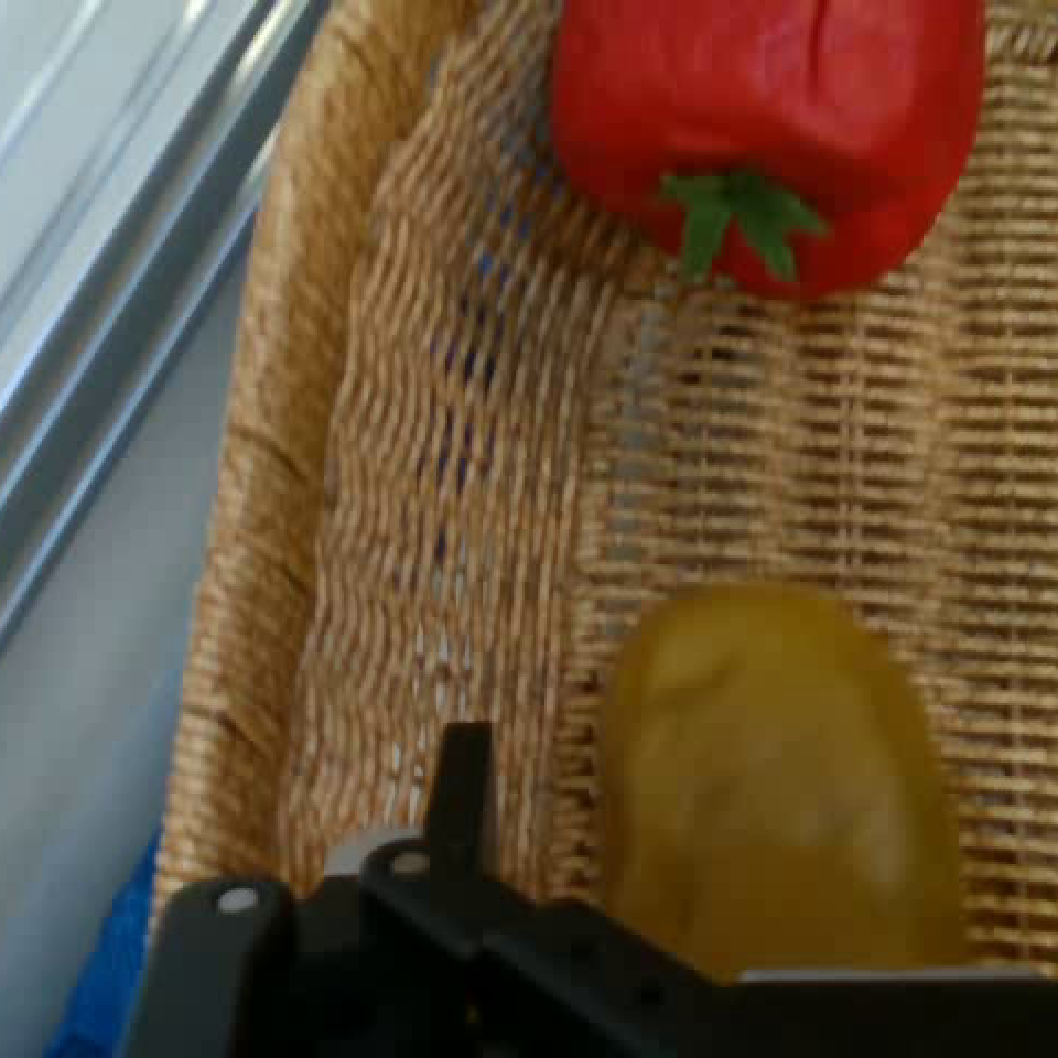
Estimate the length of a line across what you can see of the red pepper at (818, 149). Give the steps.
True size ≈ 7.0 cm
Edge pixels: (556, 149), (968, 149)
Apparent size = 968 - 556 = 412 px
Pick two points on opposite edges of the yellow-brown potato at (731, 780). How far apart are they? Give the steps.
True size ≈ 4.8 cm
Edge pixels: (600, 788), (943, 768)
Apparent size = √((943 - 600)² + (788 - 768)²) = 344 px
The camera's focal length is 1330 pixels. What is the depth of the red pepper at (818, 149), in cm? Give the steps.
Distance = focal length · true size / apparent size = 1330 · 7.0 / 412 = 22.6 cm
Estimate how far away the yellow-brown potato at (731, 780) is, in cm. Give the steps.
Distance = focal length · true size / apparent size = 1330 · 4.8 / 344 = 18.6 cm
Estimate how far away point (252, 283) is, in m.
0.209
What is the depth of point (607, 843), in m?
0.190
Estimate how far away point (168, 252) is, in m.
0.344
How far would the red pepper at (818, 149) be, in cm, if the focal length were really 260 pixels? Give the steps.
Distance = focal length · true size / apparent size = 260 · 7.0 / 412 = 4.4 cm
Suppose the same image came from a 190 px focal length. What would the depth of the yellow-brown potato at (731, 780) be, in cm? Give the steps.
Distance = focal length · true size / apparent size = 190 · 4.8 / 344 = 2.7 cm
